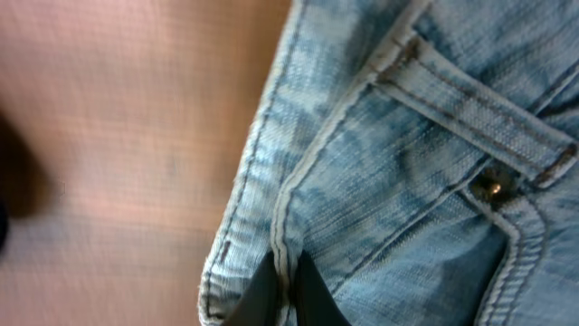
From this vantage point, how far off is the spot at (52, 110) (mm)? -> 78
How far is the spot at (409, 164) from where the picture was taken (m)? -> 0.092
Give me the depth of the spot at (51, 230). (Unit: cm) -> 9.6
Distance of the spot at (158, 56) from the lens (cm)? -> 7.3
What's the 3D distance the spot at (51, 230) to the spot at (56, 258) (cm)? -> 1.3
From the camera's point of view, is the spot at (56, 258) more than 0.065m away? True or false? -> True
